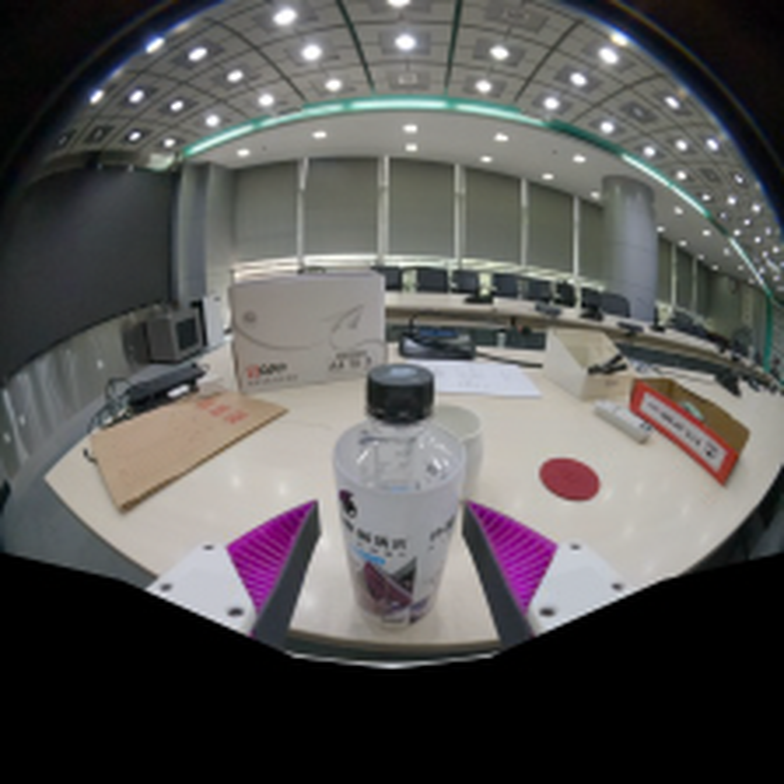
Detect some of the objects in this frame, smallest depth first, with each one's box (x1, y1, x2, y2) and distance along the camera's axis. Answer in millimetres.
clear plastic bottle: [332, 364, 466, 626]; 127 mm
brown paper envelope: [91, 392, 287, 511]; 332 mm
red round coaster: [539, 458, 598, 500]; 335 mm
white cup: [434, 402, 483, 500]; 340 mm
black electronic device: [126, 364, 203, 410]; 478 mm
white cardboard box: [228, 270, 388, 392]; 576 mm
white open box: [542, 329, 634, 399]; 603 mm
white paper sheet: [410, 360, 542, 399]; 679 mm
black electronic device: [399, 329, 476, 360]; 841 mm
black office chair: [602, 290, 630, 318]; 2948 mm
black office chair: [416, 266, 448, 294]; 4619 mm
black office chair: [494, 273, 518, 298]; 4844 mm
black office chair: [452, 270, 480, 294]; 4873 mm
black office chair: [522, 276, 553, 301]; 5041 mm
black office chair: [556, 280, 574, 308]; 5122 mm

